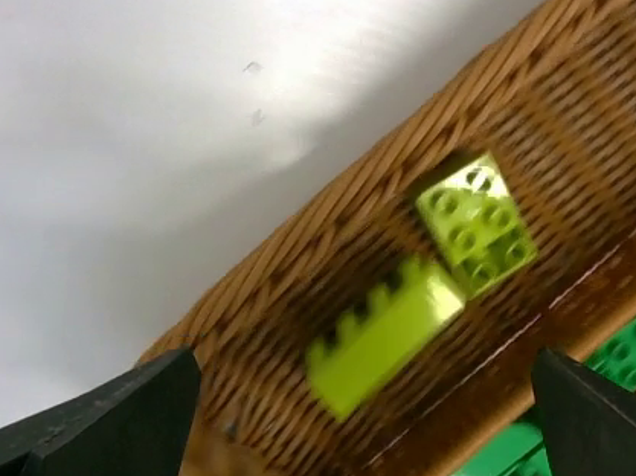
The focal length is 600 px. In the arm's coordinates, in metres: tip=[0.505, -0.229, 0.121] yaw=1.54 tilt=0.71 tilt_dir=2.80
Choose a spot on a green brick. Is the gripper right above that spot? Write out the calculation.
Green brick: at (379, 334)
Where the gripper would land: (310, 290)
Error right in the picture ≈ 0.020 m
Error up in the picture ≈ -0.011 m
Picture right, in the arm's axes = (cos(yaw), sin(yaw)) = (cos(1.54), sin(1.54)) = (0.031, 1.000)
Picture up, in the arm's axes = (-sin(yaw), cos(yaw)) = (-1.000, 0.031)
Move = error right × picture right + error up × picture up = 0.020 × (0.031, 1.000) + (-0.011) × (-1.000, 0.031) = (0.012, 0.020) m
Target = tip + move = (0.505, -0.229) + (0.012, 0.020) = (0.517, -0.209) m
Distance to move = √(0.012² + 0.020²) = 0.023 m
Lined up (within 0.02 m)? 0.023 ≥ 0.02, so no
